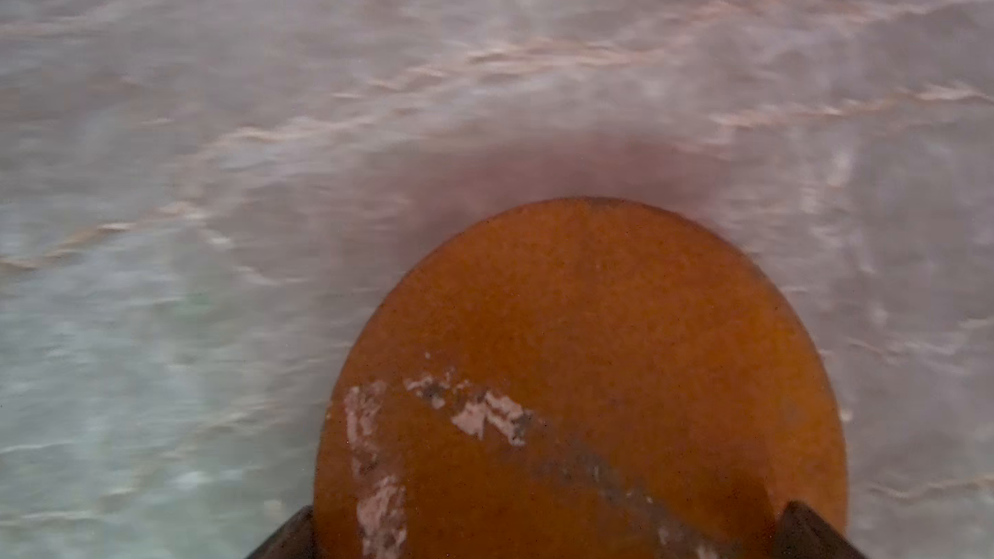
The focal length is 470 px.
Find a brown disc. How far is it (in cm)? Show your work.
Pixel: (583, 419)
Edge pixels: (320, 450), (843, 446)
Apparent size = sqrt((843 - 320)^2 + (450 - 446)^2) = 523 px
Physical size: about 10.1 cm
Depth = focal length * physical size / apparent size = 470 * 10.1 / 523 = 9.1 cm
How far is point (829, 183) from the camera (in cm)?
12.1
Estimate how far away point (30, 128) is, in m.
0.102
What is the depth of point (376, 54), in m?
0.112
